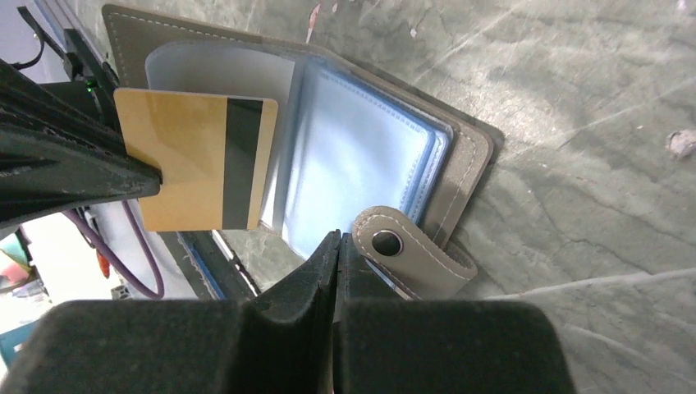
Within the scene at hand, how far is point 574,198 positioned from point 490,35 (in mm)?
49

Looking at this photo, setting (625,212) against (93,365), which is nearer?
(93,365)

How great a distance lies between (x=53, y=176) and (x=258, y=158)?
0.234ft

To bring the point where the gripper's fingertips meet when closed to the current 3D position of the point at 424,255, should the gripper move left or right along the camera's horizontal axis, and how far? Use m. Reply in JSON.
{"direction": "right", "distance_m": 0.027}

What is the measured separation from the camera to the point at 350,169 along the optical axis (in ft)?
0.445

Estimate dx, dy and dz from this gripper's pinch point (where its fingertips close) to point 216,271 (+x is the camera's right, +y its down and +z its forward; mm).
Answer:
(-113, 46, 155)

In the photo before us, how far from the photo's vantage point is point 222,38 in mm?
136

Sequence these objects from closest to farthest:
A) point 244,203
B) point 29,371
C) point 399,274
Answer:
1. point 29,371
2. point 399,274
3. point 244,203

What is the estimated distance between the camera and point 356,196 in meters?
0.138

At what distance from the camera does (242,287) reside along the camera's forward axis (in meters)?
0.276

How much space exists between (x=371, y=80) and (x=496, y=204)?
60 mm

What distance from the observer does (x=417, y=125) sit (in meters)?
0.109

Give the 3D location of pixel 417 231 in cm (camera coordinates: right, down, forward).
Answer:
(1.9, 1.1, 10.8)

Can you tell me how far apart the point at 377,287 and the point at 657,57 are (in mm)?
79

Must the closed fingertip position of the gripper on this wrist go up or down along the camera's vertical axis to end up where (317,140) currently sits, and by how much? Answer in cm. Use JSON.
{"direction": "up", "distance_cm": 4.1}

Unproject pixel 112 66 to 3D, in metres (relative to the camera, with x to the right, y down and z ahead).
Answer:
(-0.233, -0.124, 0.340)

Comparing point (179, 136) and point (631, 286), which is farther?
point (179, 136)

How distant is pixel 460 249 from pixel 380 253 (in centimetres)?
3.1

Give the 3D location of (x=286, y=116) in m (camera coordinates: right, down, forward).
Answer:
(-0.028, -0.032, 0.147)

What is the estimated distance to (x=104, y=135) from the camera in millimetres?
129

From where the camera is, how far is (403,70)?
0.118 m

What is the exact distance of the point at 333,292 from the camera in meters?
0.086

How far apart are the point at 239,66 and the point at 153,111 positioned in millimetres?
36

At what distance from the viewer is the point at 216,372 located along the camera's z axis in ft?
0.097

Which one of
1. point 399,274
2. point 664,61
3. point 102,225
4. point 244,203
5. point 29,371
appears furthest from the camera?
point 102,225

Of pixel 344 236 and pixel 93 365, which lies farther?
pixel 344 236

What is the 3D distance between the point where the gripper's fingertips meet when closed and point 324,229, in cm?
1.3
